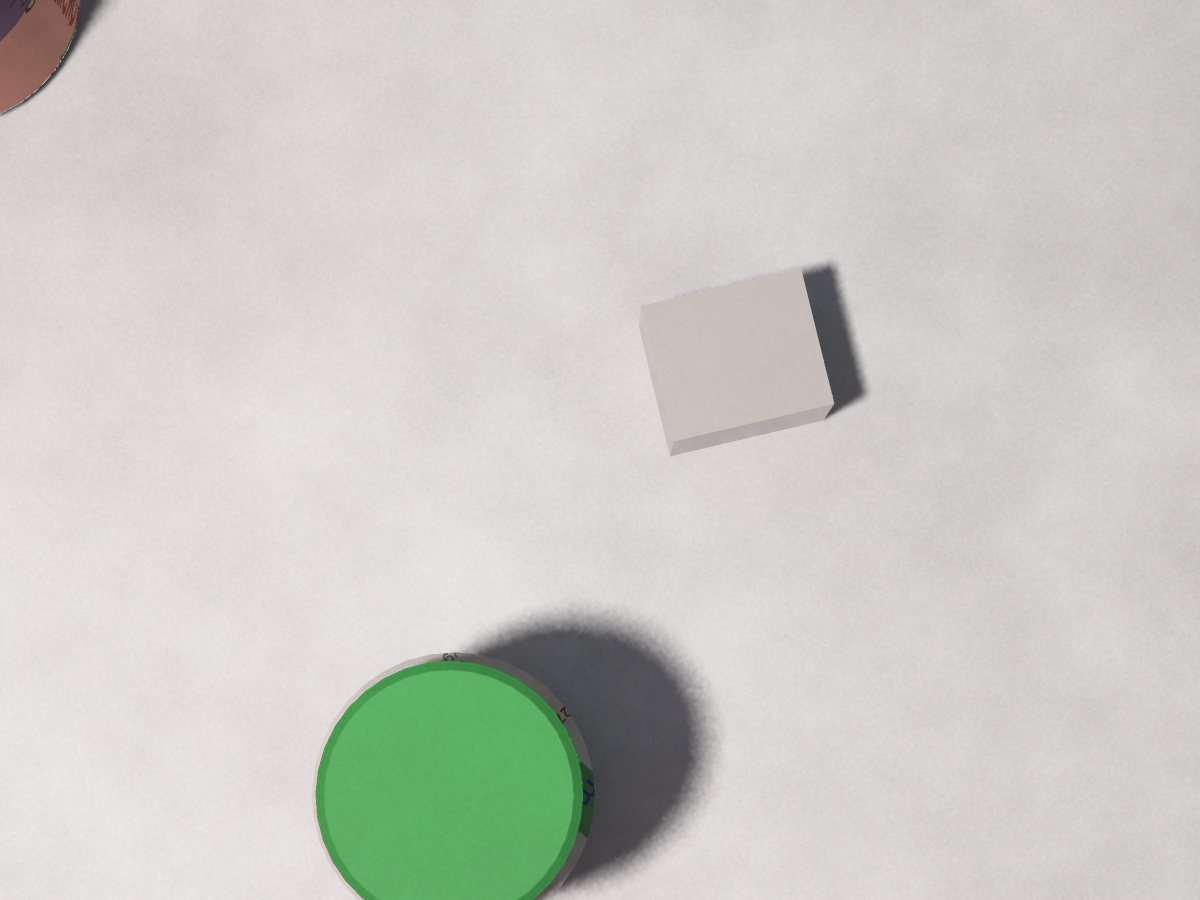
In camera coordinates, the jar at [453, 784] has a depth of 62.0 cm.
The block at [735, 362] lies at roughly 70.3 cm from the camera.
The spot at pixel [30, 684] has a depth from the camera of 72.9 cm.
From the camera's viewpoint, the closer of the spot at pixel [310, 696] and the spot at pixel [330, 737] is the spot at pixel [330, 737].
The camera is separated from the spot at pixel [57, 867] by 72.5 cm.
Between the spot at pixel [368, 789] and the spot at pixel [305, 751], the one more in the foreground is the spot at pixel [368, 789].
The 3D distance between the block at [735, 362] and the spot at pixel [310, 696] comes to 13.3 cm.
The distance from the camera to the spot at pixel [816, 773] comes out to 72.8 cm.
